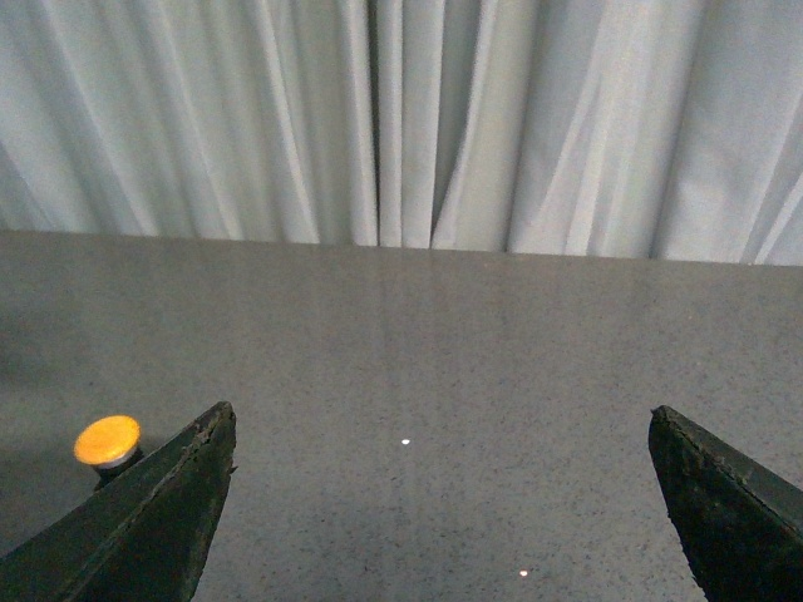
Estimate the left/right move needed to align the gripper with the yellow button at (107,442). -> 0.192m to the left.
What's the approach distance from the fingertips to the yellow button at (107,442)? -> 0.148m.
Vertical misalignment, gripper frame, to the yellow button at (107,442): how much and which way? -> 0.157m down.
